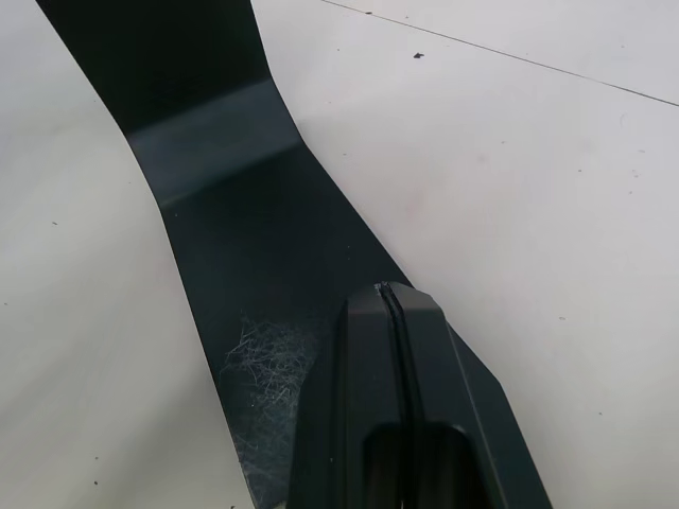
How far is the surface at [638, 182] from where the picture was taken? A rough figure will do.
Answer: 12 centimeters.
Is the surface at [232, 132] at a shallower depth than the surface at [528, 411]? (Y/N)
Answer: N.
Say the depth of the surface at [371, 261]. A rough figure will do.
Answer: 11 centimeters.
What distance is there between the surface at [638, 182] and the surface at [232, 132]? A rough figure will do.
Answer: 12 centimeters.
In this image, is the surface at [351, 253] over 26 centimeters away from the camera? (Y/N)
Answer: N.
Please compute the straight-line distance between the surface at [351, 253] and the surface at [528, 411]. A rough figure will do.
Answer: 5 centimeters.
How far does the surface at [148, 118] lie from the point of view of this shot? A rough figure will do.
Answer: 12 centimeters.
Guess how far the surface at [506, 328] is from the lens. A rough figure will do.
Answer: 10 centimeters.
